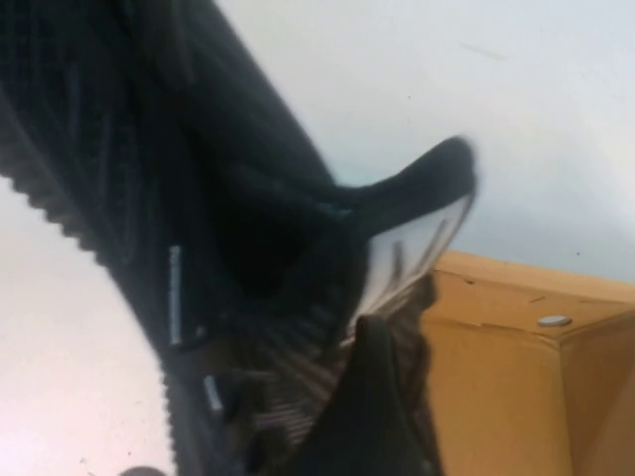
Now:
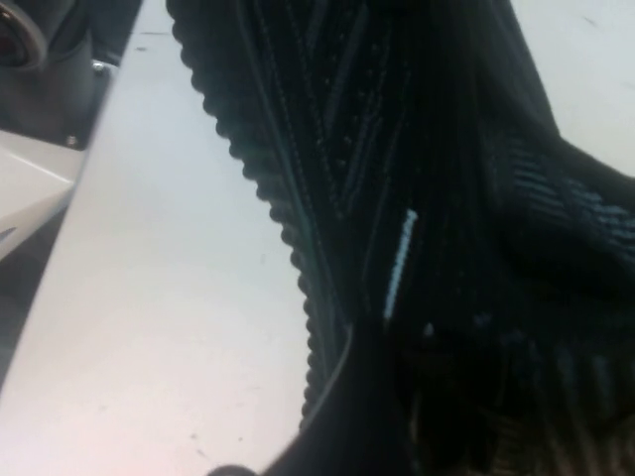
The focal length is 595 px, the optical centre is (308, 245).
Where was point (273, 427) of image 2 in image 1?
[165, 434]
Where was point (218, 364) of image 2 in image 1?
[102, 385]
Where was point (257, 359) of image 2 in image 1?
[141, 373]
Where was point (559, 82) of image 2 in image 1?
[400, 52]
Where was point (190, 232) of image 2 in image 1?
[53, 261]
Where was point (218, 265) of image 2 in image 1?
[87, 288]
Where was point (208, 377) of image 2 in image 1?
[93, 400]
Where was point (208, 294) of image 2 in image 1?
[81, 319]
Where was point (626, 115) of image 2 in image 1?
[465, 74]
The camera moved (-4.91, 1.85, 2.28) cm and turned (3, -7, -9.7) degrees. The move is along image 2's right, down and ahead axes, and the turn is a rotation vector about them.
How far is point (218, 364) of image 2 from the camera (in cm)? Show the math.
Same point in image 1: (102, 385)
Lens distortion: small
Corrected for the turn = (102, 385) rotated by (-3, 7, 9.7) degrees = (156, 382)
Disparity in x = 156 - 218 = -62 px
Pixels from centre = 156 - 308 = -152 px
Depth = (focal length * move right - pixels from centre * move ahead) / disparity = (595 * (-4.91) - (-152) * 2.28) / (-62) = (-2921.45 - (-346.56)) / (-62) = -2574.89 / (-62) = 41.5 cm
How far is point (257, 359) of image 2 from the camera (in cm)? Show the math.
Same point in image 1: (141, 373)
Lens distortion: small
Corrected for the turn = (141, 373) rotated by (-3, 7, 9.7) degrees = (194, 378)
Disparity in x = 194 - 257 = -63 px
Pixels from centre = 194 - 308 = -114 px
Depth = (focal length * move right - pixels from centre * move ahead) / disparity = (595 * (-4.91) - (-114) * 2.28) / (-63) = (-2921.45 - (-259.92)) / (-63) = -2661.53 / (-63) = 42.2 cm
